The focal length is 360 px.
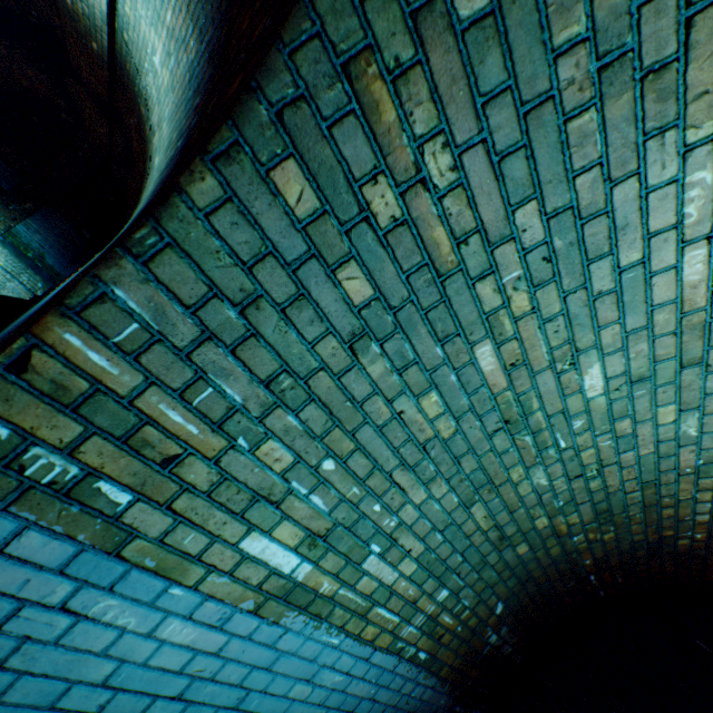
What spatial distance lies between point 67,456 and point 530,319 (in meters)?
1.50

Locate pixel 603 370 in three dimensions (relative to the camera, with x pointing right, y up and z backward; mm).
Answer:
(1051, -59, -1519)

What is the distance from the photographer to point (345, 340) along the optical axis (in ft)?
3.83

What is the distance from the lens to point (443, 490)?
1.72 meters

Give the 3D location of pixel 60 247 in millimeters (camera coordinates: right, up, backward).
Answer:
(-10034, 3685, -12094)

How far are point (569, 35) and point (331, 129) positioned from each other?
602mm

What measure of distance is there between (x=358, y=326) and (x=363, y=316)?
0.12 feet

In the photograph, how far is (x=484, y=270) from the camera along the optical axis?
118 centimetres

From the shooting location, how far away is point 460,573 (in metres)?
2.11

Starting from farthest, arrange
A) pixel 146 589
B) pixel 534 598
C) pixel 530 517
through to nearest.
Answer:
pixel 534 598 > pixel 530 517 > pixel 146 589

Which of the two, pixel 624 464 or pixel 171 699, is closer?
pixel 171 699

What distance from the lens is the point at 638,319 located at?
1.36 m

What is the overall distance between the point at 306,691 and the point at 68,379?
1.82 m

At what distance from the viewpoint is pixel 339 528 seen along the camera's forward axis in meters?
1.49

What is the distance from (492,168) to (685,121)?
1.66 ft

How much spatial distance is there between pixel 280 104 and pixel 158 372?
28.7 inches

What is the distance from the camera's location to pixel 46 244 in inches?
468

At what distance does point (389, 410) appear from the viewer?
4.49ft

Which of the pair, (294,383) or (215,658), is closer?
(294,383)

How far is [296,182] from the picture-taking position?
914mm

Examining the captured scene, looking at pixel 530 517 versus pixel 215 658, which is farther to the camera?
pixel 530 517

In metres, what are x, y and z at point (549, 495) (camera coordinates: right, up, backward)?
(1.11, -0.80, -2.05)

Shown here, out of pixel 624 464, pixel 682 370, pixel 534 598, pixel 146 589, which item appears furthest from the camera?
pixel 534 598
